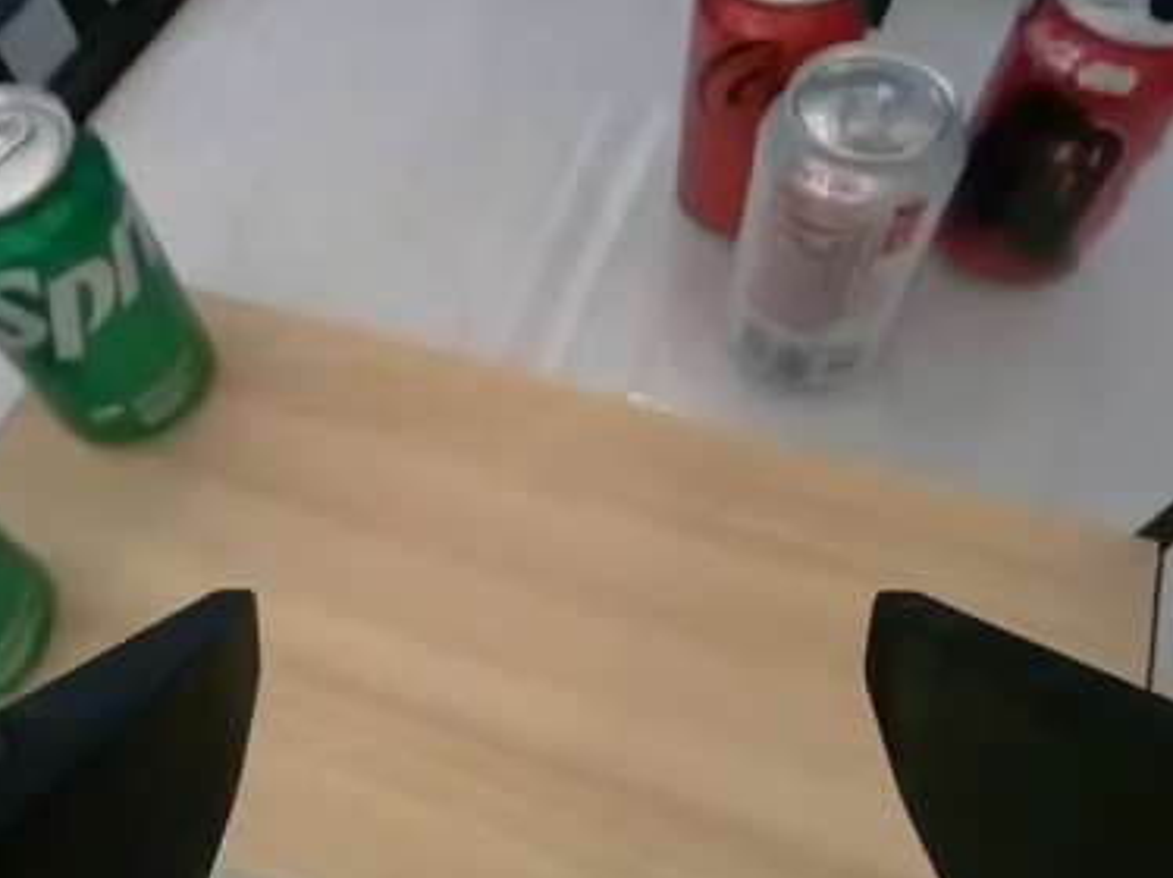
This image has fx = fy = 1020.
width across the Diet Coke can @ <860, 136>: 0.063 meters
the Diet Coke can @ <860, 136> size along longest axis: 0.131 meters
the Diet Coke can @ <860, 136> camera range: 0.335 meters
